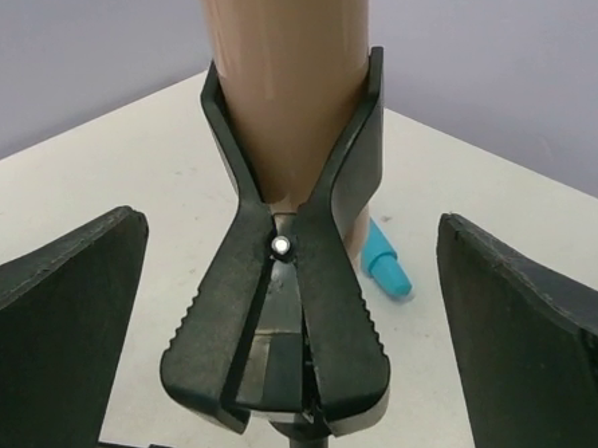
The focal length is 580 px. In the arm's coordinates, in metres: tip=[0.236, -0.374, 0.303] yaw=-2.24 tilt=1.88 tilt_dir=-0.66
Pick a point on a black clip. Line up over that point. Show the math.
Black clip: pixel (274, 353)
Where the gripper would land: below the picture
Offset right in the picture ≈ -0.001 m
Offset up in the picture ≈ -0.048 m, ignoring height (the point only appears above the landing spot because of the viewpoint)
Picture right, in the arm's axes = (cos(yaw), sin(yaw)) = (cos(-2.24), sin(-2.24)) = (-0.620, -0.784)
Picture up, in the arm's axes = (-sin(yaw), cos(yaw)) = (0.784, -0.620)
Move = offset right × picture right + offset up × picture up = -0.001 × (-0.620, -0.784) + (-0.048) × (0.784, -0.620) = (-0.037, 0.031) m
Goal = tip + move = (0.236, -0.374) + (-0.037, 0.031) = (0.199, -0.343) m
Distance to move = √((-0.037)² + 0.031²) = 0.048 m
Lined up before moving (within 0.02 m)? 0.048 ≥ 0.02, so no
